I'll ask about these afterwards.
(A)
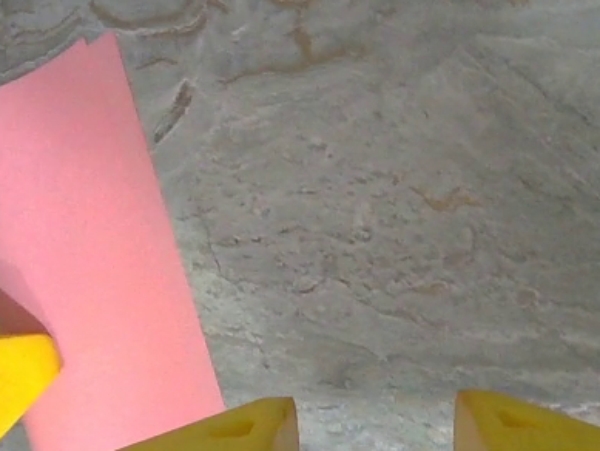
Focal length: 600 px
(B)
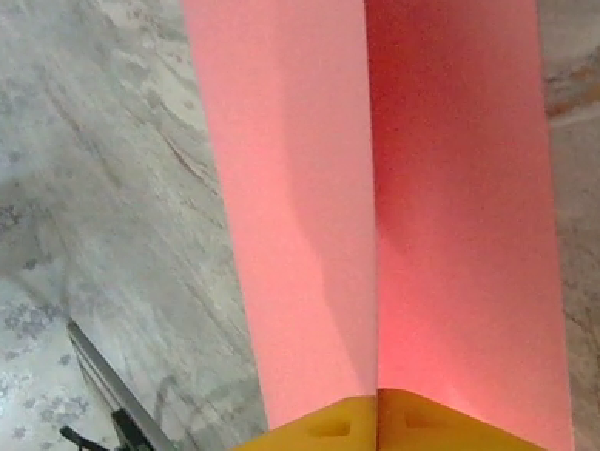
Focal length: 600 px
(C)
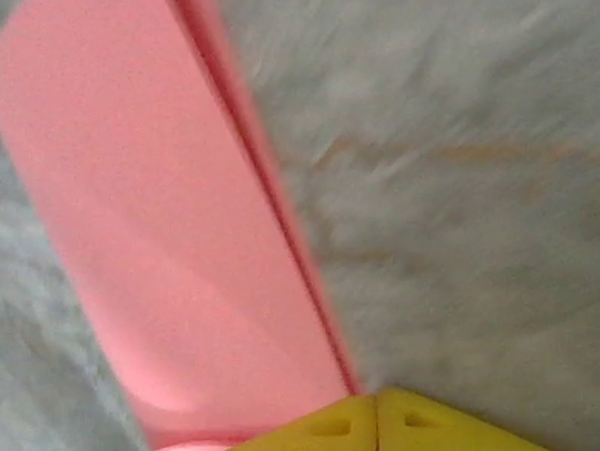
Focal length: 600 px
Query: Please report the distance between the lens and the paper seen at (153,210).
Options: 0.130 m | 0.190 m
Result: 0.130 m
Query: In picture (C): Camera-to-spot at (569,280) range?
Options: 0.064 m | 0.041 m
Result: 0.064 m
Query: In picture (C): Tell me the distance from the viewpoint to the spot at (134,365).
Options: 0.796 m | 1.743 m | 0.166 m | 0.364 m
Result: 0.166 m
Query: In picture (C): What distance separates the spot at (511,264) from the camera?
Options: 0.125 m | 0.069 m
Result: 0.069 m
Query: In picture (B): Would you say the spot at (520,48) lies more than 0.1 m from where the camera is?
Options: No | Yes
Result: No
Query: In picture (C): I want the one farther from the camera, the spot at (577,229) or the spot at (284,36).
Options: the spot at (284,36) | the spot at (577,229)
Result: the spot at (284,36)
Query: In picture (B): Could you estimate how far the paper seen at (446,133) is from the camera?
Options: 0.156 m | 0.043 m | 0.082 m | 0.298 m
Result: 0.082 m
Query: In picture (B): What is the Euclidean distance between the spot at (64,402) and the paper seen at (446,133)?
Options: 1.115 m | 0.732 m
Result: 0.732 m
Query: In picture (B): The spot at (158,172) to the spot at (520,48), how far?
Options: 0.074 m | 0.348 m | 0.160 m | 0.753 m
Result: 0.160 m
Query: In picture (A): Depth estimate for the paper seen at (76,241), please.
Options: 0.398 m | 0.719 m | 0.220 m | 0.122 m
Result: 0.220 m
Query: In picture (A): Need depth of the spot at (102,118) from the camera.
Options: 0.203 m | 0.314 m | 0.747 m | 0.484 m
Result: 0.203 m
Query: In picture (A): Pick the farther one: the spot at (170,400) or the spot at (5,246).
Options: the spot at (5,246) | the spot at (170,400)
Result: the spot at (5,246)
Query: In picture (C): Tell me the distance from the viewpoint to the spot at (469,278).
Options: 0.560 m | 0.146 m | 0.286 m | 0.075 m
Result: 0.075 m
